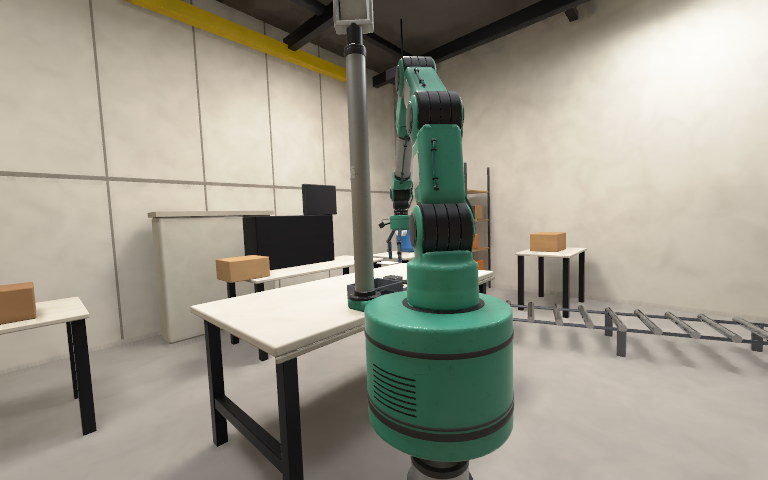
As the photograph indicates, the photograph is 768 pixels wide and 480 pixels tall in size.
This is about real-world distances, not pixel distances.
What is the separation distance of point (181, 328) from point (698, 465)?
4.015 metres

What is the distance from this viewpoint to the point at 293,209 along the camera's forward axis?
15.633 feet

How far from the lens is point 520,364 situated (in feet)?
8.430

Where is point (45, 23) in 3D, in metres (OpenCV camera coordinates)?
(-3.036, -1.942, 2.872)

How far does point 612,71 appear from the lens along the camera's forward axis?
4006 millimetres

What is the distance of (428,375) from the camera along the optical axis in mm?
604

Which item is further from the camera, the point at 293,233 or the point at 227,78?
the point at 227,78

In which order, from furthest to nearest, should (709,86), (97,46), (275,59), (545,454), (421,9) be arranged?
(275,59) > (421,9) > (709,86) > (97,46) > (545,454)

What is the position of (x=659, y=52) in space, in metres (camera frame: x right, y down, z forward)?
(3.184, -2.167, 3.701)

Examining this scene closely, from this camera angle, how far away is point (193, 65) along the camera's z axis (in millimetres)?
3749

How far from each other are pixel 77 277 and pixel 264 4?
3733mm

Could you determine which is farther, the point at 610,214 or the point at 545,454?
the point at 610,214

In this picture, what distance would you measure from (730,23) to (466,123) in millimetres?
3030

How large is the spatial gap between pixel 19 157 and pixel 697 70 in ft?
22.080

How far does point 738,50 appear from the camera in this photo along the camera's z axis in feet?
10.814

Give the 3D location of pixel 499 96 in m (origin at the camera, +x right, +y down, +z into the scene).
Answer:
(1.794, -2.228, 4.972)

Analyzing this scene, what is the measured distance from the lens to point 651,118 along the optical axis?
149.28 inches

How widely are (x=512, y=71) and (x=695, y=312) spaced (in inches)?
153.97

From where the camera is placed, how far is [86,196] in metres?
3.096

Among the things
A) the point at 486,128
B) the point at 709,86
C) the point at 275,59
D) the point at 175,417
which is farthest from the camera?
the point at 486,128

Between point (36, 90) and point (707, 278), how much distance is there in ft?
22.840

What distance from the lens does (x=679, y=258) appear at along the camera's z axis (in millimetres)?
3720
